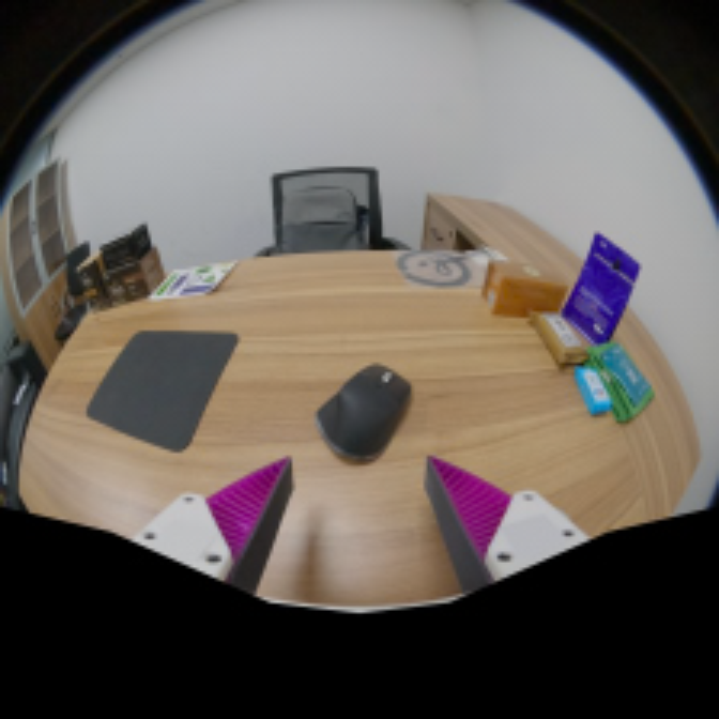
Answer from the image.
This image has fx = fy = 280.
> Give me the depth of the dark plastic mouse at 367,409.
0.263 metres.
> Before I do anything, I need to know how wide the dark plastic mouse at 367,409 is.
0.070 metres.
